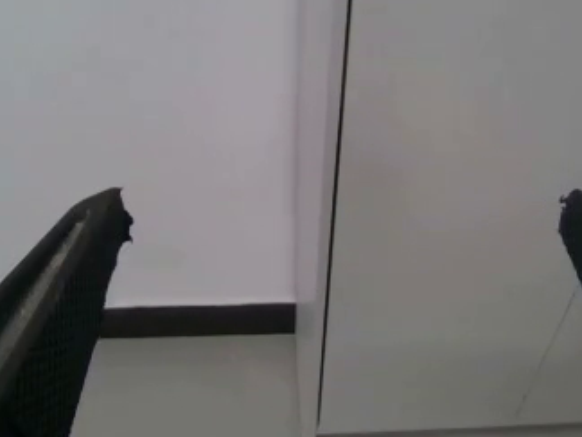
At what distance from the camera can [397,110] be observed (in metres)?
0.44

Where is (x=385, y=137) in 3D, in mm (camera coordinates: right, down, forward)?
(73, -63, 458)

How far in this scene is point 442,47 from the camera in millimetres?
413

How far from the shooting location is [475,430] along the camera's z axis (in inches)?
35.42

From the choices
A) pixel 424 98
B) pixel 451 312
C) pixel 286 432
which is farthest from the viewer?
pixel 286 432

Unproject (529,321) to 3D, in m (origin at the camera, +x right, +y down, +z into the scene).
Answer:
(0.259, 0.112, 0.633)

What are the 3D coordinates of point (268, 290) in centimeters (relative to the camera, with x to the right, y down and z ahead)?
(-3.8, 11.9, 97.0)

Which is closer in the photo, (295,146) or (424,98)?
(424,98)

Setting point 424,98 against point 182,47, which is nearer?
point 424,98

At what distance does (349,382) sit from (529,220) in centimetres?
28.2

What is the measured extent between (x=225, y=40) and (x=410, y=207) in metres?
0.33

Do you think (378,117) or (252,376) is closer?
(378,117)

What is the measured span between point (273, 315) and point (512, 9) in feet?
2.27

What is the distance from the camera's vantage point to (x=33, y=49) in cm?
69.2

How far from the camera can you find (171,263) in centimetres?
91.6

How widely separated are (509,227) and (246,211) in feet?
1.38

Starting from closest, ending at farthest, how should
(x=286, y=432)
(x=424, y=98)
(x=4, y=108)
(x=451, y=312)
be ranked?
(x=424, y=98) → (x=451, y=312) → (x=4, y=108) → (x=286, y=432)

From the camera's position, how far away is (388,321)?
60.8 centimetres

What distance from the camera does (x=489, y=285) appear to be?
0.58m

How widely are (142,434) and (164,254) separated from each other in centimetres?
27.8

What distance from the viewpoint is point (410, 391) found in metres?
0.70

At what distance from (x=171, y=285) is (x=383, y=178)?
550 mm

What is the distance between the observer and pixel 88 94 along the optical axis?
732mm
